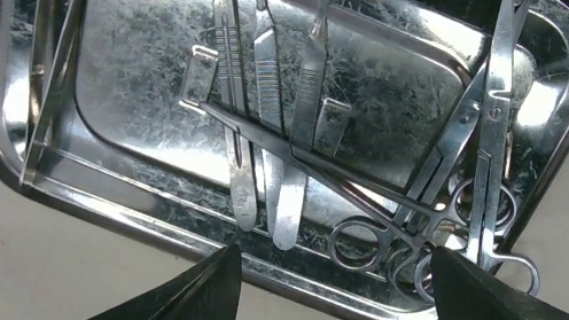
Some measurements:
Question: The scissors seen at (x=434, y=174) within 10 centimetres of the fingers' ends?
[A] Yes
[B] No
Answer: A

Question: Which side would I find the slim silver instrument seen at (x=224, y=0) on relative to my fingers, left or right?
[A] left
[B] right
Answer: A

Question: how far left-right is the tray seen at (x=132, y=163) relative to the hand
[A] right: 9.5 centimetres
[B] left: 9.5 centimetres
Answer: B

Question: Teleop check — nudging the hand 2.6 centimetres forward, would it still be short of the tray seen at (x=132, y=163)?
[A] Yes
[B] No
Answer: A

